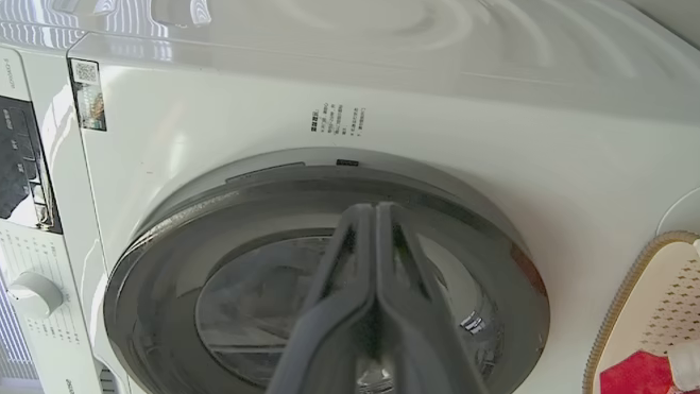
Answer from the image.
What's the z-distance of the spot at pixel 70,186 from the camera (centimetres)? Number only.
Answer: 49.2
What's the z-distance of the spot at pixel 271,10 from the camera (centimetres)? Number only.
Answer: 51.0
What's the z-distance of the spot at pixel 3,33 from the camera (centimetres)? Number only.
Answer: 41.6
